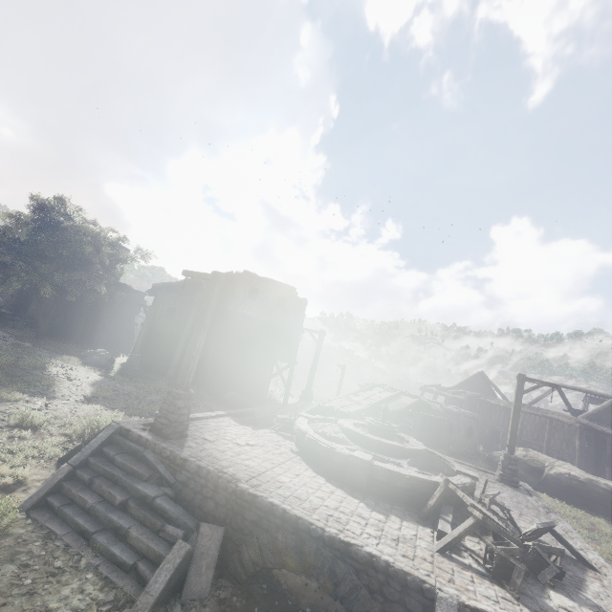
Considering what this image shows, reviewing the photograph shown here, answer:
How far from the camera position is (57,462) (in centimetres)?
852

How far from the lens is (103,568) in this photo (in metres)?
5.47

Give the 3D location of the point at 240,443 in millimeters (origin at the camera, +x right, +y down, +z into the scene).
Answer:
(-1985, 4159, 9273)

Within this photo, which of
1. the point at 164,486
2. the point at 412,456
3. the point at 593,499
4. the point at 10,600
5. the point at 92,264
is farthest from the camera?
the point at 92,264

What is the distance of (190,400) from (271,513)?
13.4 ft

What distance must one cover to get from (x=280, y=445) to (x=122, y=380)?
47.6 ft

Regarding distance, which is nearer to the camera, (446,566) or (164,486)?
(446,566)

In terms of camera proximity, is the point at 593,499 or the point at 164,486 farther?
the point at 593,499

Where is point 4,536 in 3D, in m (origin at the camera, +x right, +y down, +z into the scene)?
(-5.54, 4.24, 5.62)

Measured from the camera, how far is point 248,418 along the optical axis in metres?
12.7

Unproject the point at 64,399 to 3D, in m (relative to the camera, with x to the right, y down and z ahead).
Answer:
(-10.81, 4.17, 13.70)

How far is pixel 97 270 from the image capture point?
89.8 ft

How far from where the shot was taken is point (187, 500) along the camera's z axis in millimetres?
6762

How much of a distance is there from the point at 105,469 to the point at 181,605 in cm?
338

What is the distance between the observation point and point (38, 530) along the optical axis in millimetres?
5984

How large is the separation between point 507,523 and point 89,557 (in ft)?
33.5

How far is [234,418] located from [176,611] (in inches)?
281

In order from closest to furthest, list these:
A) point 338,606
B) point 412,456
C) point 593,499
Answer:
point 338,606 → point 412,456 → point 593,499

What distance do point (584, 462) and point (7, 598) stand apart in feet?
119

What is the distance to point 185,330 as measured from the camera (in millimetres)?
22922

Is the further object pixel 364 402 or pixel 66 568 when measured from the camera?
pixel 364 402

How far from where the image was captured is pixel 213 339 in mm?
23688

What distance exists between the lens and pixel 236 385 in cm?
2417
